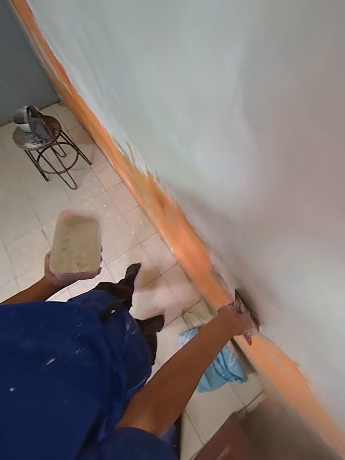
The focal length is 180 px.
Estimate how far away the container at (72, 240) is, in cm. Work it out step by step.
Edge pixels: (74, 212), (74, 274)
Physical size ≈ 17.5 cm
Apparent size = 274 − 212 = 62 px
Depth = focal length × physical size ÷ apparent size = 180 × 17.5 ÷ 62 = 50.8 cm
